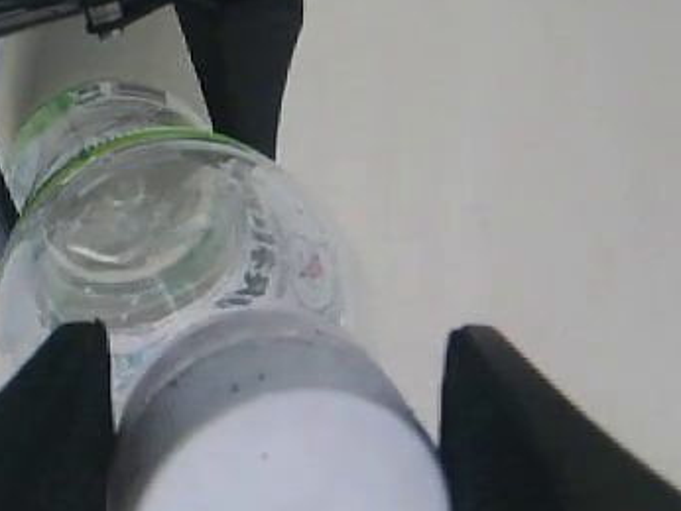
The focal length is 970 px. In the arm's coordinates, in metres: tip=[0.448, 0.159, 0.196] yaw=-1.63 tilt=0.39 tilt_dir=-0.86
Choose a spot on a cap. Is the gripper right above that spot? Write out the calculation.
Cap: pixel (282, 496)
Spot straight below the gripper: (77, 168)
Error right in the picture ≈ -0.007 m, ignoring height (the point only appears right of the landing spot because of the viewpoint)
Error up in the picture ≈ -0.001 m
Picture right, in the arm's axes = (cos(yaw), sin(yaw)) = (cos(-1.63), sin(-1.63)) = (-0.059, -0.998)
Picture up, in the arm's axes = (-sin(yaw), cos(yaw)) = (0.998, -0.059)
Move = error right × picture right + error up × picture up = -0.007 × (-0.059, -0.998) + (-0.001) × (0.998, -0.059) = (-0.001, 0.007) m
New position = tip + move = (0.448, 0.159) + (-0.001, 0.007) = (0.447, 0.166) m
Distance to move = √((-0.001)² + 0.007²) = 0.007 m
Lined up (within 0.02 m)? 0.007 < 0.02, so yes
